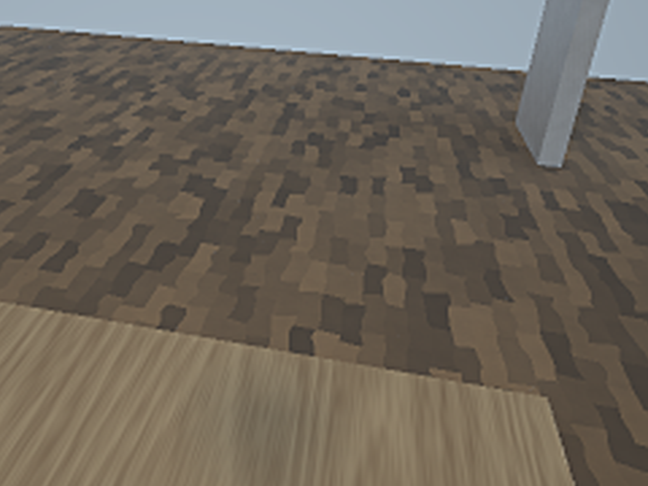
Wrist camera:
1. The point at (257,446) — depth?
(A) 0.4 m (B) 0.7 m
A
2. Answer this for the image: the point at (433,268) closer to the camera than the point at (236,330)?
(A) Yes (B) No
B
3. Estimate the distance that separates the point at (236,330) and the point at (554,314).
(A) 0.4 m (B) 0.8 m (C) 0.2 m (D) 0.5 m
B
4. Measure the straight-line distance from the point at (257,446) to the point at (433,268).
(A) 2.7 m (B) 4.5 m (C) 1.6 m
C
